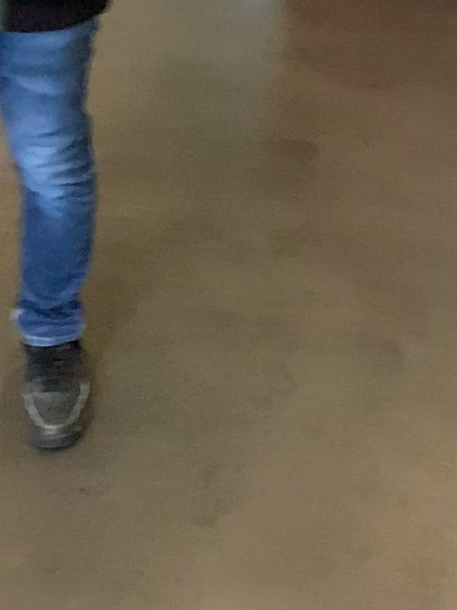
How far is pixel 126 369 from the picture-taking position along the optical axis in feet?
7.36

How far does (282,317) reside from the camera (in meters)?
2.38

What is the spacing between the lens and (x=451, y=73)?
3231 mm

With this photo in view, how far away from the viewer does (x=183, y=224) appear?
2.61 m

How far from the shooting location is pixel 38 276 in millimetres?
2064

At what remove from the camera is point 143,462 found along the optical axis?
2.05 metres

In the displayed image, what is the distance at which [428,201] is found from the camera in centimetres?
272

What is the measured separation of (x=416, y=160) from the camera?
286 cm

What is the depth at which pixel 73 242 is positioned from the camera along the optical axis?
2.02 meters
